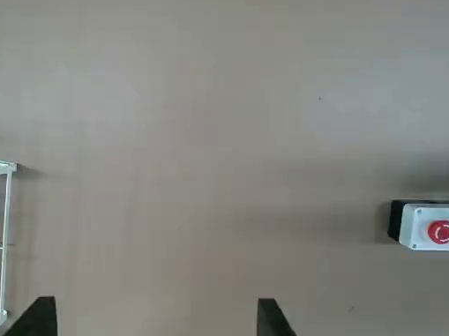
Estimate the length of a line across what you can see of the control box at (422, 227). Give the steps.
True size ≈ 8.2 cm
Endpoints: (422, 200), (422, 250)
Size in pixels = 250 - 200 = 50 px
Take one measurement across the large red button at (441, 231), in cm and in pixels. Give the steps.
True size ≈ 3.8 cm
Endpoints: (441, 220), (441, 243)
Size in pixels = 243 - 220 = 23 px
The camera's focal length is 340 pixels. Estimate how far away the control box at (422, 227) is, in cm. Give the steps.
Depth = focal length × true size / size in pixels = 340 × 8.2 / 50 = 55.8 cm
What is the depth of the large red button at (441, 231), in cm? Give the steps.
Depth = focal length × true size / size in pixels = 340 × 3.8 / 23 = 56.2 cm
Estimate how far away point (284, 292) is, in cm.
64.9
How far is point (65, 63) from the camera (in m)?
0.591
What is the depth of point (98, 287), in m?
0.663
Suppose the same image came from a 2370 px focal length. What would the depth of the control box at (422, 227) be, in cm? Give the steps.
Depth = focal length × true size / size in pixels = 2370 × 8.2 / 50 = 388.7 cm
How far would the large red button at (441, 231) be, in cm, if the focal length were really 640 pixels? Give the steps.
Depth = focal length × true size / size in pixels = 640 × 3.8 / 23 = 105.7 cm
